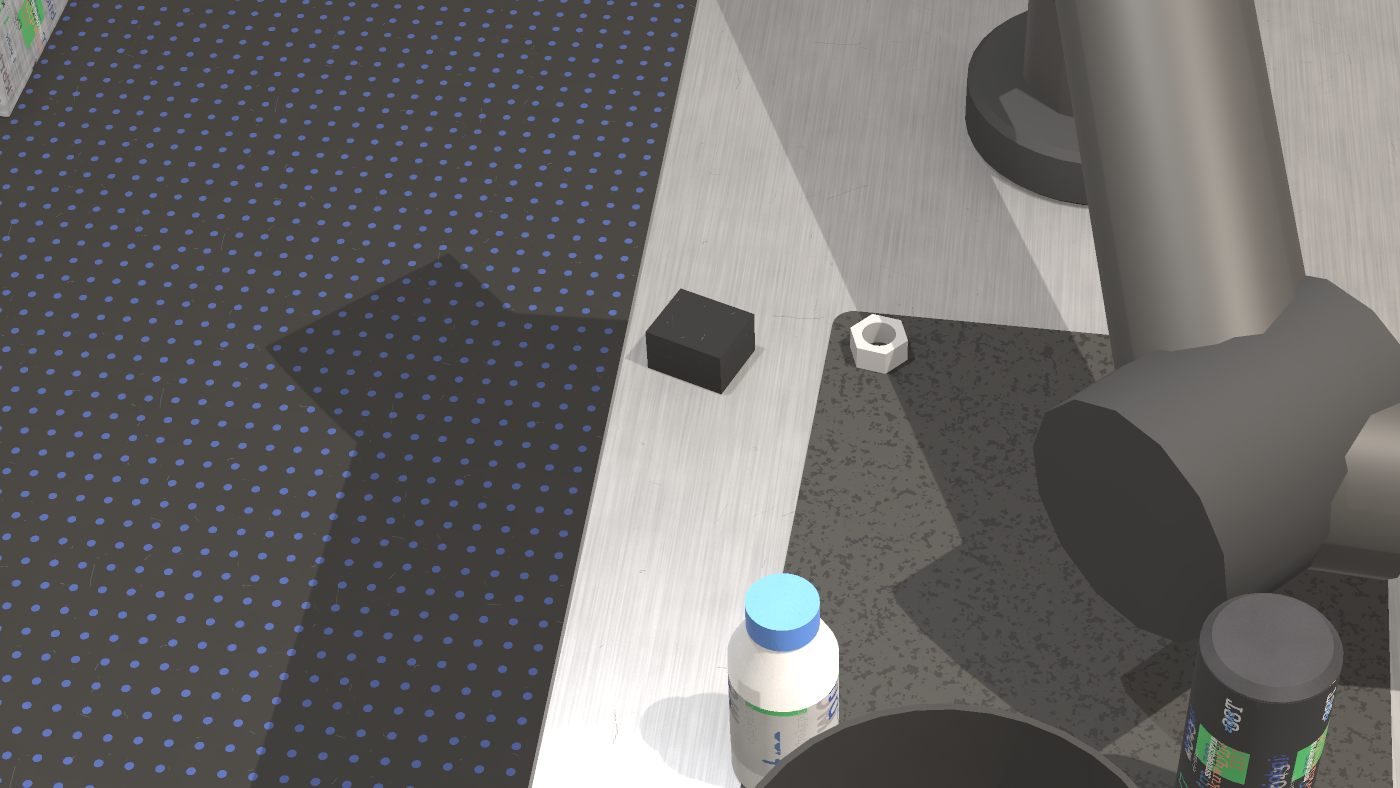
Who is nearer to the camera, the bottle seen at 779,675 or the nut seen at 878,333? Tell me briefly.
The bottle is closer.

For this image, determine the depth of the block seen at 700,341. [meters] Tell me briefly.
Its depth is about 1.23 m.

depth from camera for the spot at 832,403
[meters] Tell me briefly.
1.23 m from the camera.

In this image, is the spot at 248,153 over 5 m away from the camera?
No.

